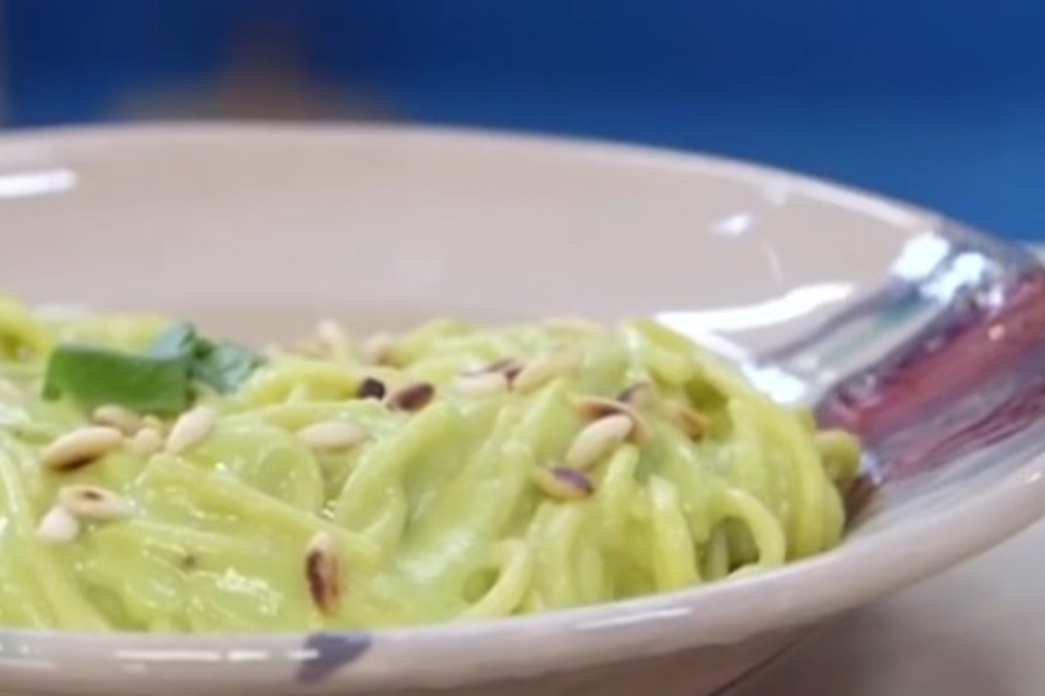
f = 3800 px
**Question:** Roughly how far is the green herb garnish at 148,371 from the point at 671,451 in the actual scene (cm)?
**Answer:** 7.7 cm

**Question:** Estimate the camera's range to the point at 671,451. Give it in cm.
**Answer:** 55.3 cm

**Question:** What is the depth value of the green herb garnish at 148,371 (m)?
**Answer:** 0.560 m

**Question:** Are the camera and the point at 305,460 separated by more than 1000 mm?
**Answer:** No

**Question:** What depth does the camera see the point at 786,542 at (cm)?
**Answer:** 54.8 cm

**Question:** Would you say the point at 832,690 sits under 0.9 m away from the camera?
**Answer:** Yes

